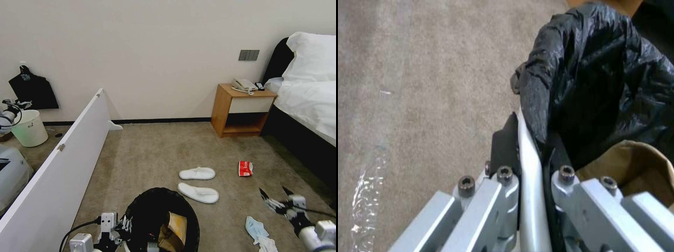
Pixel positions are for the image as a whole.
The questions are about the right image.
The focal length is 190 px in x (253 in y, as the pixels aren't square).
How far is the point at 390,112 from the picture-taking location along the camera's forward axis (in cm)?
50.0

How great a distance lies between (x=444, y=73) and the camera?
61.9cm

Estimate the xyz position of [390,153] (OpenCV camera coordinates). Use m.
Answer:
(-0.279, 0.048, 0.454)

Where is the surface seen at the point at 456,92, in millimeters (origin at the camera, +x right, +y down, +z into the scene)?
(-156, -79, 599)

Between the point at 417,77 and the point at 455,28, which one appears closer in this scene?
the point at 417,77

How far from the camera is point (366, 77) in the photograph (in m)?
0.526

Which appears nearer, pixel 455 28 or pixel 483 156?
pixel 483 156

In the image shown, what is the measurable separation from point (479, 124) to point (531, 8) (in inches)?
26.42

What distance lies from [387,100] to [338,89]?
114mm

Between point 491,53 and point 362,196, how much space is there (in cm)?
53.1

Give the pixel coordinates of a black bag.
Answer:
[599, 85]

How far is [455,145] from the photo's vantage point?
1.685ft

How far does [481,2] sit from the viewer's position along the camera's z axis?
0.882 meters

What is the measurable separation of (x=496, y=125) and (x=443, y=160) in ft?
0.576

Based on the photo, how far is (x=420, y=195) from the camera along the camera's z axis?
0.431m

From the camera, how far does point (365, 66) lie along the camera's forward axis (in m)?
0.539

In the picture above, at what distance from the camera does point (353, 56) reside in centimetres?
54.4

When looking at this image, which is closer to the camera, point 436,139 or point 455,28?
point 436,139
